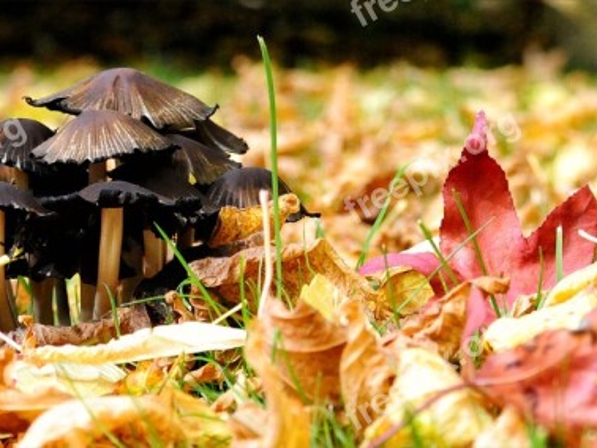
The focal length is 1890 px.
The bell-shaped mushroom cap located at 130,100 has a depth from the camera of 493mm.
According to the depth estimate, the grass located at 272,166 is 483mm from the camera.
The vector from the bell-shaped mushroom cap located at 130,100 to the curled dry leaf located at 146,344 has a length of 65mm.
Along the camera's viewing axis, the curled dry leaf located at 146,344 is 478mm out.
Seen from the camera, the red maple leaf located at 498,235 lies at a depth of 521mm.
